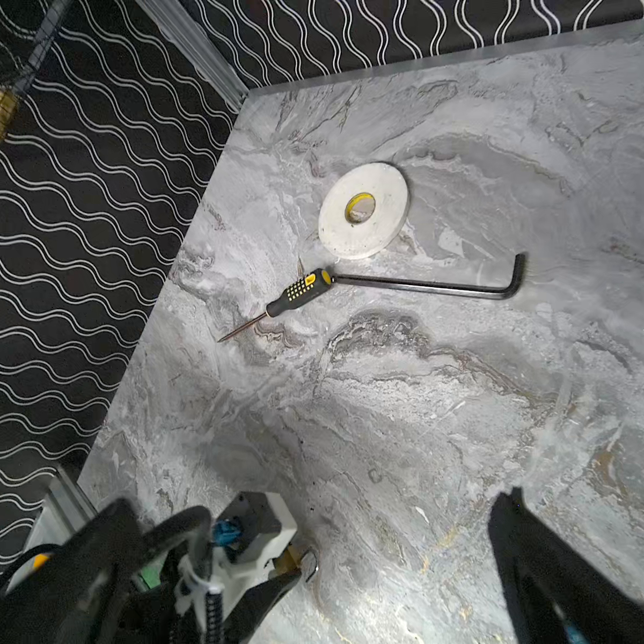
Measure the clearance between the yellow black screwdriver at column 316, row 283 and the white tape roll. About 0.026 metres.
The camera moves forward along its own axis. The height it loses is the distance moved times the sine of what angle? About 54 deg.
